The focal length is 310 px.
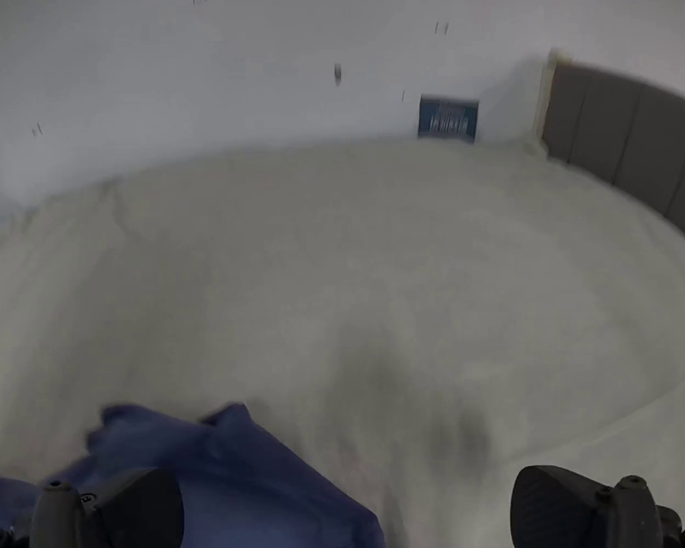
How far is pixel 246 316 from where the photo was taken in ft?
0.827

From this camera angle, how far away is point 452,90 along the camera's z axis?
0.754 m

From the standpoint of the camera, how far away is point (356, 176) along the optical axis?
499mm

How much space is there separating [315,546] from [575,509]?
0.448 feet

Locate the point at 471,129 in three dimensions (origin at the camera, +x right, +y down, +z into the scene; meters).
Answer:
(0.375, -0.443, 0.822)

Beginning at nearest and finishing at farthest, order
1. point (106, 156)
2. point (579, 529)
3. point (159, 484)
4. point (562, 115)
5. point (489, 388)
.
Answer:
point (579, 529) < point (159, 484) < point (489, 388) < point (562, 115) < point (106, 156)

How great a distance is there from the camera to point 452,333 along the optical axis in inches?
9.06

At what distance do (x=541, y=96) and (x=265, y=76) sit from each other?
2.513 ft

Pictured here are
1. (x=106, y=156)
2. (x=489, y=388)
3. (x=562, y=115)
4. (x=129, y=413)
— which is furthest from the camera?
(x=106, y=156)

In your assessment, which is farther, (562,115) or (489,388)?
(562,115)

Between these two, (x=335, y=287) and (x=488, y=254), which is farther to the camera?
(x=488, y=254)

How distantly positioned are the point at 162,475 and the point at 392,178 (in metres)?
0.492

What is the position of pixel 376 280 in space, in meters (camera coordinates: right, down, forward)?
(0.031, 0.006, 0.282)

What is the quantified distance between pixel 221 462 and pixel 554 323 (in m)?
0.279

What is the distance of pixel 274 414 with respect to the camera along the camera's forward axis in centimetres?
18.3

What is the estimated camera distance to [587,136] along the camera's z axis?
0.542 m

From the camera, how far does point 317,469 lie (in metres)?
0.154

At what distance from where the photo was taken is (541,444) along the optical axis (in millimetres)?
152

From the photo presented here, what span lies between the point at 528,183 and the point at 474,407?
0.492m

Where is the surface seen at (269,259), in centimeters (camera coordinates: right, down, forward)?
(-7.5, -1.6, 31.5)

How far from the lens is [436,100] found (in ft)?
2.539

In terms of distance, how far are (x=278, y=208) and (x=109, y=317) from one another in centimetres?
25.0
